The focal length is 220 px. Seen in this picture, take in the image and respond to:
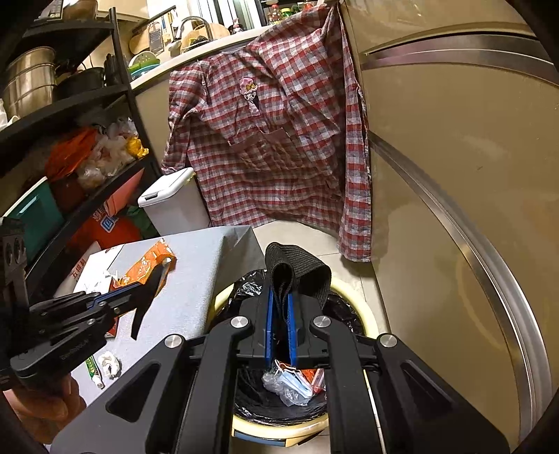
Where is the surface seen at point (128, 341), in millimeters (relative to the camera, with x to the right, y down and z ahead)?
(-258, 193, 262)

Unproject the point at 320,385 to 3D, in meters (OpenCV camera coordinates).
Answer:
(0.091, 0.344, 0.376)

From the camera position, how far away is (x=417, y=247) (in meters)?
0.271

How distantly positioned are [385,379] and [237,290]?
0.981 feet

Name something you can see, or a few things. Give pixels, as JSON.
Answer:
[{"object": "black ribbed cloth band", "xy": [300, 271]}]

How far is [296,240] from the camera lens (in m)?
0.870

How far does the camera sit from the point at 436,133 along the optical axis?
6.63 inches

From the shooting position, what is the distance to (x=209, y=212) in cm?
92.8

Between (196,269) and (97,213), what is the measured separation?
1.862 ft

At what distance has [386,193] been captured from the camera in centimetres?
37.4

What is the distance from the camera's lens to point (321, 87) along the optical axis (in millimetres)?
417

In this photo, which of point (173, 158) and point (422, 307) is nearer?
point (422, 307)

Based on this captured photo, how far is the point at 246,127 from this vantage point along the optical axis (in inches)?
29.28

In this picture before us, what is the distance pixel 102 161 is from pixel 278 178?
74.9 centimetres

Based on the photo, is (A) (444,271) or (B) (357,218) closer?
(A) (444,271)

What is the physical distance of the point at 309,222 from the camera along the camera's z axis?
889mm

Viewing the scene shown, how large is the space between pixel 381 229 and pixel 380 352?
1.425 ft

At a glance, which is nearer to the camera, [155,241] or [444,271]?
[444,271]
